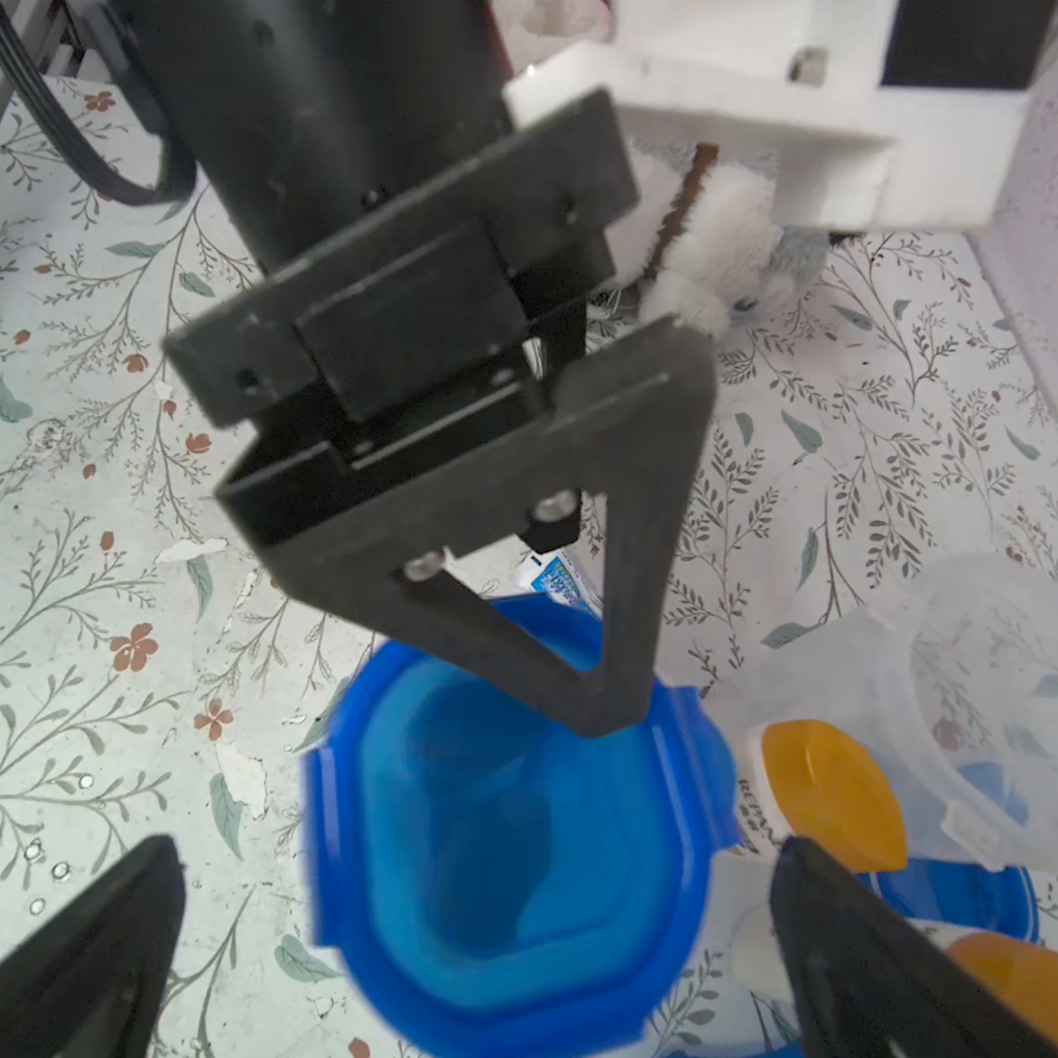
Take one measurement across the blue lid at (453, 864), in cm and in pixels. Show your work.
Actual size ≈ 8.1 cm
Opposite edges: (304, 843), (706, 902)
Apparent size = √((706 − 304)² + (902 − 843)²) = 406 px
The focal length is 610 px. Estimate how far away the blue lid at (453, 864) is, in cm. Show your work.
Depth = focal length × actual size / apparent size = 610 × 8.1 / 406 = 12.2 cm
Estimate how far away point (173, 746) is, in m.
0.252
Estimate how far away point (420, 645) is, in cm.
9.6
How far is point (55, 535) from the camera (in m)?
0.278
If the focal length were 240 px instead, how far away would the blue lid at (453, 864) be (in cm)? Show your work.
Depth = focal length × actual size / apparent size = 240 × 8.1 / 406 = 4.8 cm
